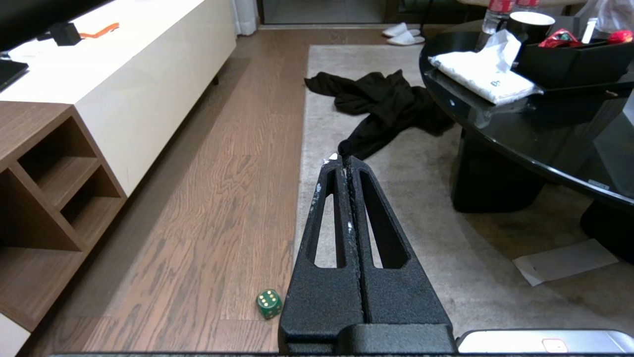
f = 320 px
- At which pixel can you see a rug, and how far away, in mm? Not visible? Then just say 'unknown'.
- column 421, row 198, 1011 mm
